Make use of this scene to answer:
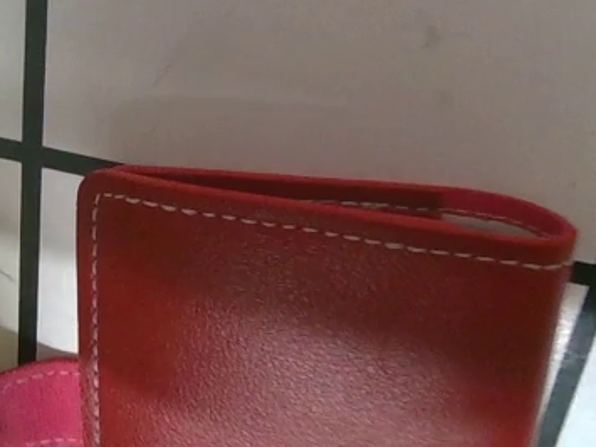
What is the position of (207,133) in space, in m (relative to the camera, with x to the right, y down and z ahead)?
(-0.015, -0.015, 0.110)

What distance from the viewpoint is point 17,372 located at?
0.432 feet

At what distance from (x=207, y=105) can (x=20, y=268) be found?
0.051 metres

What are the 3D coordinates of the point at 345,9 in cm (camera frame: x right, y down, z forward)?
(0.7, -3.3, 9.9)

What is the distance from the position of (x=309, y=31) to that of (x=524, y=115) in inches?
1.39

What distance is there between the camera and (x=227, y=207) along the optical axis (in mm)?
97

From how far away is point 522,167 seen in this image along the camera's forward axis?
104 millimetres

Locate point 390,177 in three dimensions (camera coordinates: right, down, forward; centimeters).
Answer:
(1.5, -0.8, 10.8)

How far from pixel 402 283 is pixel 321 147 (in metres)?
0.027

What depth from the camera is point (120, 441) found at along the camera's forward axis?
116 millimetres

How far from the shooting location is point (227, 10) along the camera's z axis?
10.2 centimetres

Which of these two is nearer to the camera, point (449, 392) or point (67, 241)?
point (449, 392)

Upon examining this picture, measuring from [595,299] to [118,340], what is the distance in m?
0.078

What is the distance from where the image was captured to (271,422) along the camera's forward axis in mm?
107

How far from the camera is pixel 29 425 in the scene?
0.443ft

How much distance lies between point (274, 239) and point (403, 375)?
0.093 ft

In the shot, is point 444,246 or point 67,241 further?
point 67,241

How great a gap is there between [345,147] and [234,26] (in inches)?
1.03

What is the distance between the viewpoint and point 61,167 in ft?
0.384

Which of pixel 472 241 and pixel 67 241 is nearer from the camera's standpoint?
pixel 472 241

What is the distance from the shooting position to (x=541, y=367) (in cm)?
9.8
